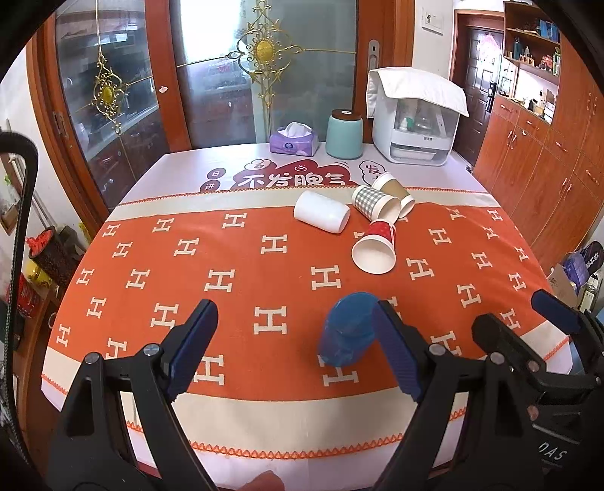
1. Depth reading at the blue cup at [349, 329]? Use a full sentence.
Measured from the camera, the blue cup at [349, 329] is 212 mm away.
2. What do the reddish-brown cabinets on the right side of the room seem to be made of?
They seem to be made of wood.
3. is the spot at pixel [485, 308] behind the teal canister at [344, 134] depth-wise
No.
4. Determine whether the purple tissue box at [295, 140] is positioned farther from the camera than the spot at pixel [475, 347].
Yes.
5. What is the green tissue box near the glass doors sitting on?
The tissue box is purple; it's on the table.
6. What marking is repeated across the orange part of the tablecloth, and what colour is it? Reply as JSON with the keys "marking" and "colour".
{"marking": "H-shaped letters", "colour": "white"}
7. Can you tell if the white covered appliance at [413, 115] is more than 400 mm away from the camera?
Yes.
